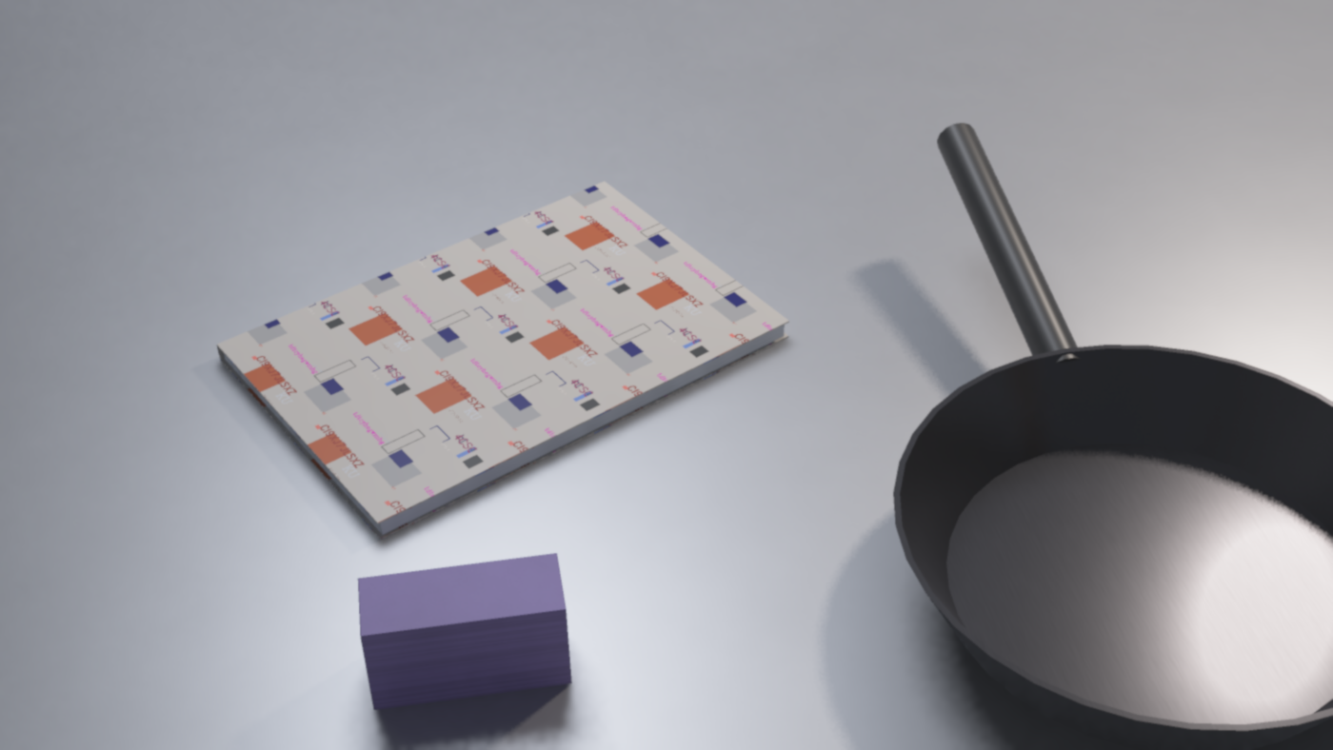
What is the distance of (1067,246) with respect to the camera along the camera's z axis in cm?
102.6

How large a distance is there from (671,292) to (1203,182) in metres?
0.337

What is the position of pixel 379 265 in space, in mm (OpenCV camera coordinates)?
(-163, -62, 1023)

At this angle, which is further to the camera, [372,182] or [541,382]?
[372,182]

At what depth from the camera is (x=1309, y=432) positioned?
85.4 cm

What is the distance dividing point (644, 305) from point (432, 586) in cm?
25.7

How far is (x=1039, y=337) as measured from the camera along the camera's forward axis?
2.930 feet

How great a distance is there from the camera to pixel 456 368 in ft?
3.061

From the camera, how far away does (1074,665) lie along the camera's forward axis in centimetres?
78.1

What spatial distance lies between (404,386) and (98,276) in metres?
0.219

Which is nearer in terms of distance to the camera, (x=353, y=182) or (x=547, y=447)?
(x=547, y=447)

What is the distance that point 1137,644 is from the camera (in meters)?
0.789

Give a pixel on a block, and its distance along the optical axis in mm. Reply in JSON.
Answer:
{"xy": [464, 631], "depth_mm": 752}

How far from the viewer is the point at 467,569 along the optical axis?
0.772 metres

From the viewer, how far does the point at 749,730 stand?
762 mm

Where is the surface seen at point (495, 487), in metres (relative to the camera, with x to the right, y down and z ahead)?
(-0.083, 0.055, 0.880)

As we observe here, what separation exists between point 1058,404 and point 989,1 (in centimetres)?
45.8

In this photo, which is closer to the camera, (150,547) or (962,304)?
(150,547)
